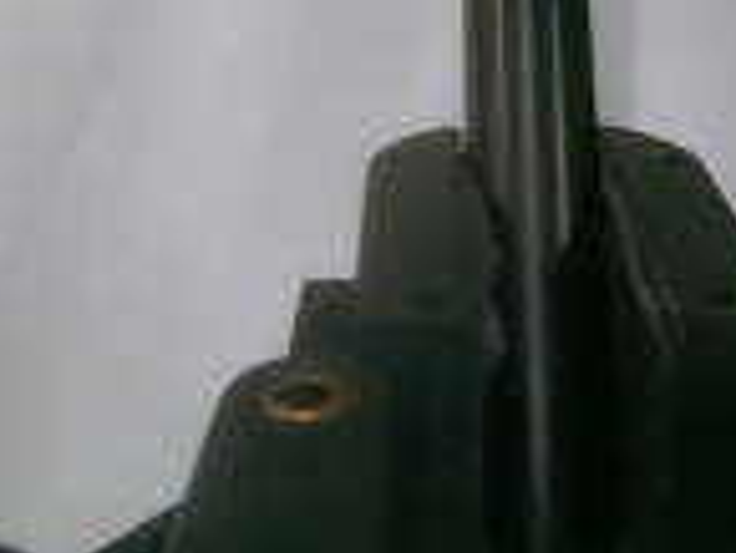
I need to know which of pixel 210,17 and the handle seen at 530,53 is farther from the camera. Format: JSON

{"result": "pixel 210,17"}

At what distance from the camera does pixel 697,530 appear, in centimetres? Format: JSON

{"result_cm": 7.5}

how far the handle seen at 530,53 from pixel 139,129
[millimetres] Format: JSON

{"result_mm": 147}

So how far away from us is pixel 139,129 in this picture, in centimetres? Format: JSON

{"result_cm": 22.0}

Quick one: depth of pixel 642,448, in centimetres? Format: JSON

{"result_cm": 8.1}

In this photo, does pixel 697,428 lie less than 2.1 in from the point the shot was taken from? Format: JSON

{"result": false}

